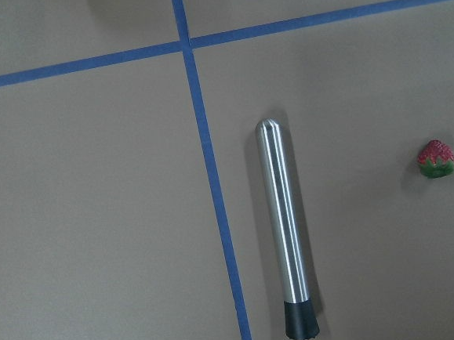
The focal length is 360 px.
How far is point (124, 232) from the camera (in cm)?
35.1
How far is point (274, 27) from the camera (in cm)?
34.5
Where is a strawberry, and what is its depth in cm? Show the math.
Location: (435, 160)
Opposite edges: (430, 141), (441, 176)
Apparent span = √((441 − 430)² + (176 − 141)²) = 37 px
True span ≈ 3.6 cm
Depth = focal length × true span ÷ apparent span = 360 × 3.6 ÷ 37 = 35.0 cm
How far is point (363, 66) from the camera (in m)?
0.35
